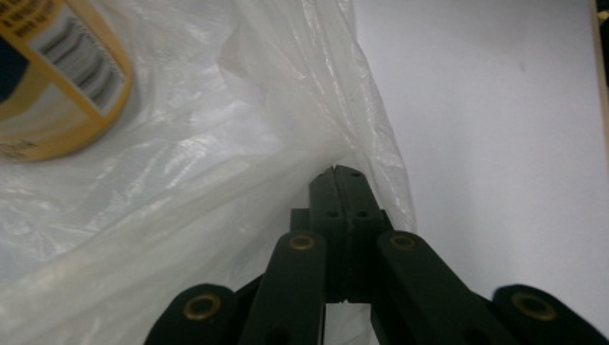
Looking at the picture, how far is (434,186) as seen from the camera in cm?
12.1

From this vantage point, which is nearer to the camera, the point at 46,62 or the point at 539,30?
the point at 46,62

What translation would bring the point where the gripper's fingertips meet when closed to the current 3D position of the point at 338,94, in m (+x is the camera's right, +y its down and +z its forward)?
(0.003, -0.037, 0.003)

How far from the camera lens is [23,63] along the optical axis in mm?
80

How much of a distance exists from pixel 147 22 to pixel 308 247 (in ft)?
0.40

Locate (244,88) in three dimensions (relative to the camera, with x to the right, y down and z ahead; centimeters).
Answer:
(-2.2, -3.1, 11.3)

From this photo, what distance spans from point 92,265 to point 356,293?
0.07 m

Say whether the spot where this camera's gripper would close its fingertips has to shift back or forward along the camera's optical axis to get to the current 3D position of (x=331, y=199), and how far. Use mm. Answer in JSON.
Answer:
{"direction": "back", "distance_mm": 25}

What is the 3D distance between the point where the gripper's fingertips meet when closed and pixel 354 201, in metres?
0.03

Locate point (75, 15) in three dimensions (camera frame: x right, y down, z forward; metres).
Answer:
(-0.067, -0.046, 0.091)

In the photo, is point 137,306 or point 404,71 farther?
point 404,71

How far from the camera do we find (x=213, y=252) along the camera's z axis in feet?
0.29

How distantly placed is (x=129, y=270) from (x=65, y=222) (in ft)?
0.12

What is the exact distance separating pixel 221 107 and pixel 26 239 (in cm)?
7.6

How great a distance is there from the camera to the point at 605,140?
0.440ft

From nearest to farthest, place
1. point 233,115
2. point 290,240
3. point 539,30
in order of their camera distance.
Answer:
point 290,240, point 233,115, point 539,30

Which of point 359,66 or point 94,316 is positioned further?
point 359,66

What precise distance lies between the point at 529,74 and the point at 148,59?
169mm

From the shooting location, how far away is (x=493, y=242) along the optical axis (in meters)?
0.12

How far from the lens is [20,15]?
2.98 inches

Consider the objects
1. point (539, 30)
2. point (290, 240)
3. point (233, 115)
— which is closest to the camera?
point (290, 240)

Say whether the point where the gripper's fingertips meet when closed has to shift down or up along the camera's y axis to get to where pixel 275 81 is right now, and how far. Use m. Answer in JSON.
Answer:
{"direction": "up", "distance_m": 0.042}

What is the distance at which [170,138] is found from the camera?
0.385 ft

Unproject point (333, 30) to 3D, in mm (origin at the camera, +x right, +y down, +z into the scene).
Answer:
(12, -58, 128)

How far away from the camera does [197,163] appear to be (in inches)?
3.93

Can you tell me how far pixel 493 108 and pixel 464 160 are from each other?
0.101 ft

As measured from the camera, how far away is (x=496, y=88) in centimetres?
13.9
